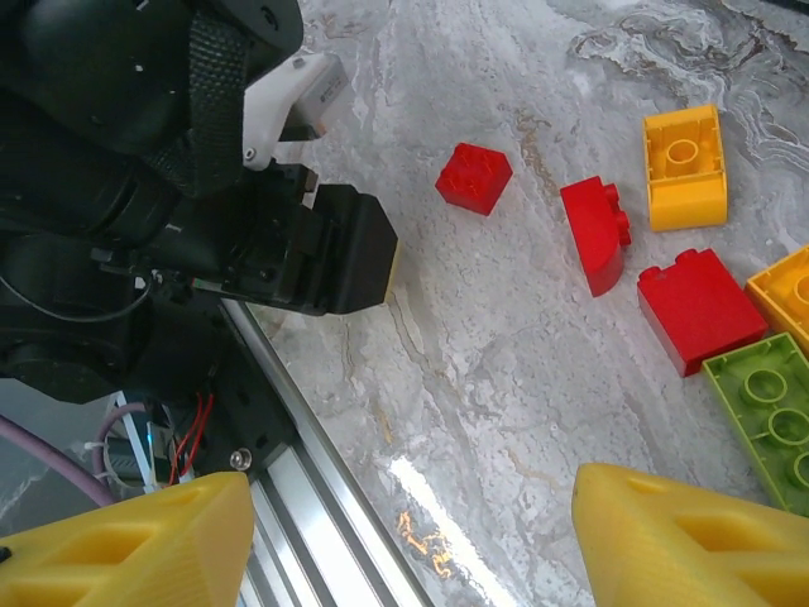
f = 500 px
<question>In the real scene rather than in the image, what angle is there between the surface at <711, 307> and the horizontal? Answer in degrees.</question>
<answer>1°</answer>
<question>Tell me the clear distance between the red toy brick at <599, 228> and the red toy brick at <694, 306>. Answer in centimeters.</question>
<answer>1.3 cm</answer>
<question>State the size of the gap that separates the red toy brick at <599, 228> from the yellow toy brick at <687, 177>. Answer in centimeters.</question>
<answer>1.0 cm</answer>
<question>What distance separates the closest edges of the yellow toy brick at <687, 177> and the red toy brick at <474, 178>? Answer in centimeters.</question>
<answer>7.0 cm</answer>
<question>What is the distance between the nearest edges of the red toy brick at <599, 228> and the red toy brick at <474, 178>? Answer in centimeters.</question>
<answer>4.6 cm</answer>
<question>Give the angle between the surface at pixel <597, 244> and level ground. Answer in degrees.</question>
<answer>2°</answer>
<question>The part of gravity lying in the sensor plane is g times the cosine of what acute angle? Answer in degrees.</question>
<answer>56°</answer>
